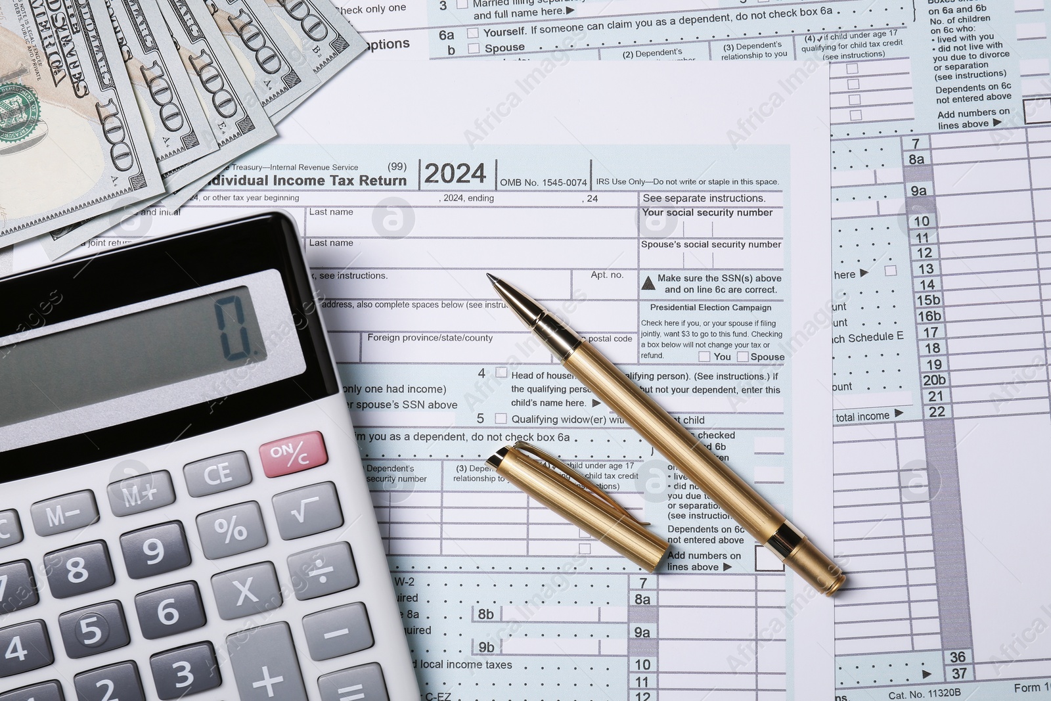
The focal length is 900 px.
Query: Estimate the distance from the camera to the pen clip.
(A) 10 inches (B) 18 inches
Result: (A)
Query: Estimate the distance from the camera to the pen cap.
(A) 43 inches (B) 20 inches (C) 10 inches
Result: (C)
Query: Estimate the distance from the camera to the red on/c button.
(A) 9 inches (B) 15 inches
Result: (A)
